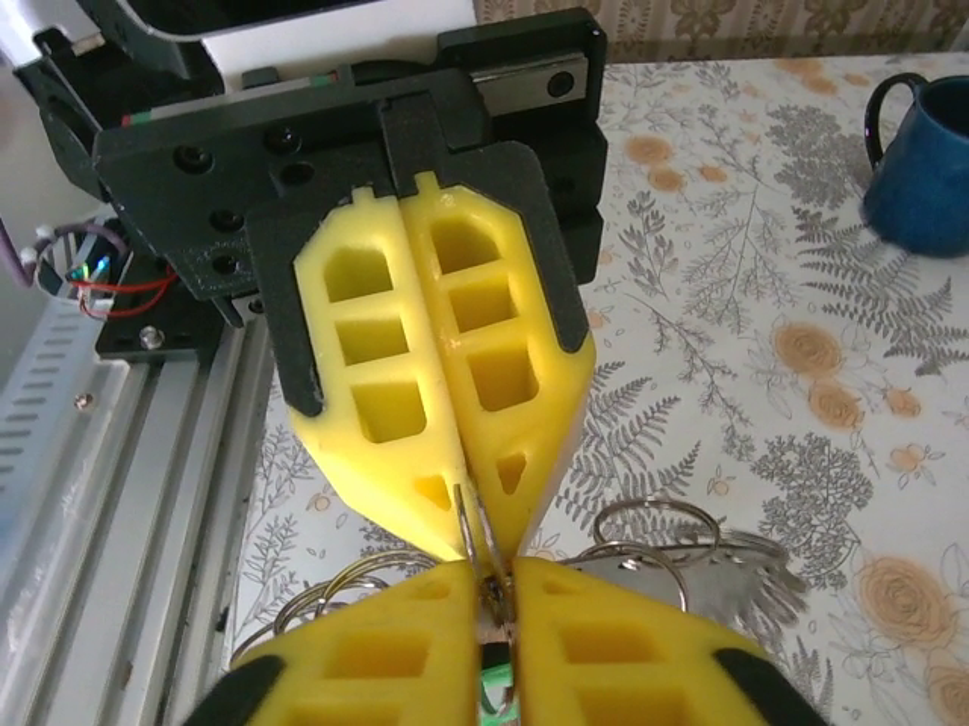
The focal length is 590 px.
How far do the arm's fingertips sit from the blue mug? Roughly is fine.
42 cm.
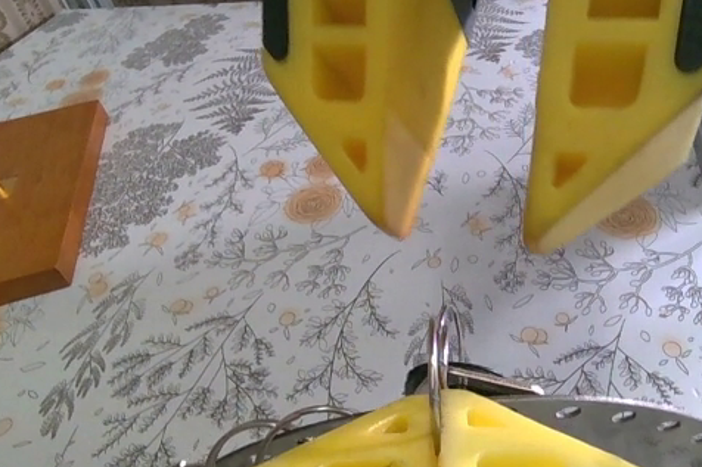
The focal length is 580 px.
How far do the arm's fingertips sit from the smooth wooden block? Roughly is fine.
38 cm.
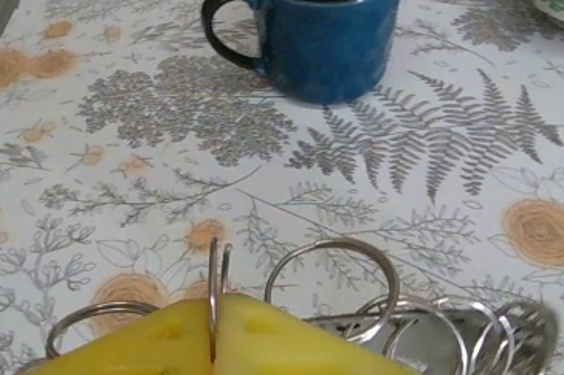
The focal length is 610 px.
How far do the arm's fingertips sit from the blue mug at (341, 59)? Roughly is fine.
27 cm.
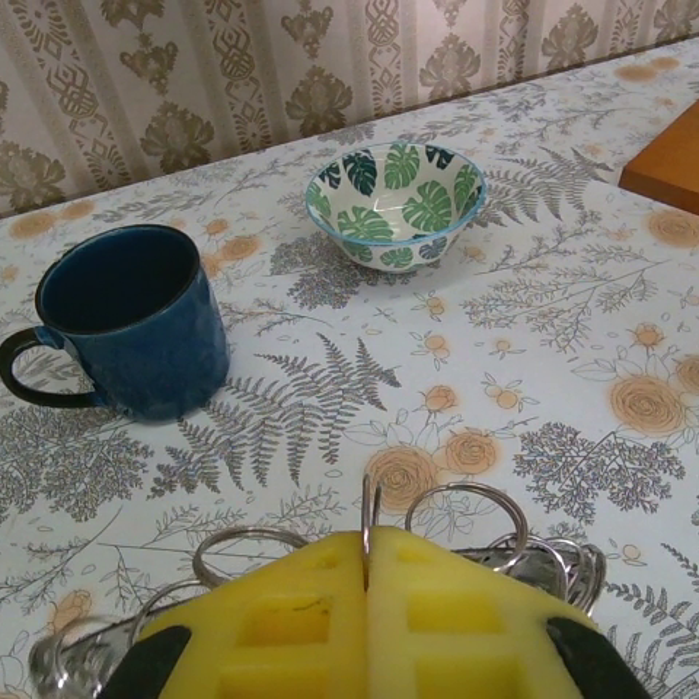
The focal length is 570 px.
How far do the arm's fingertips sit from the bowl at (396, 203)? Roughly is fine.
38 cm.
